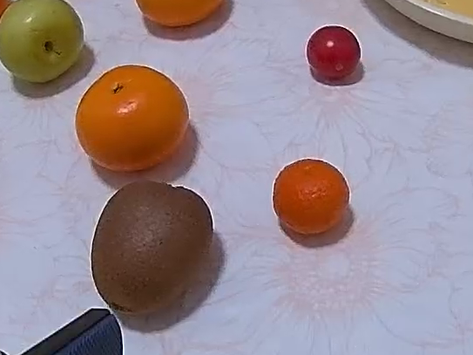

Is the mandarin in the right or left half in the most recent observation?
left
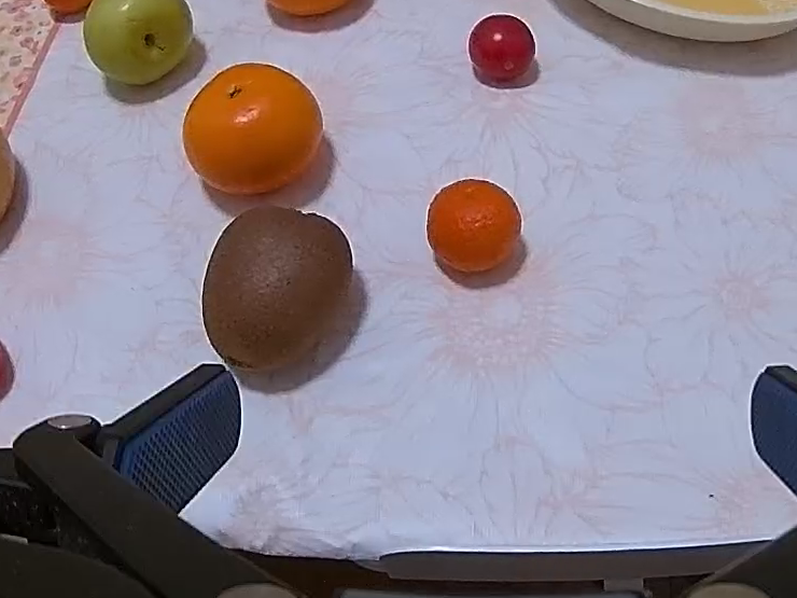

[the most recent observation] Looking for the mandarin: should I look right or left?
left
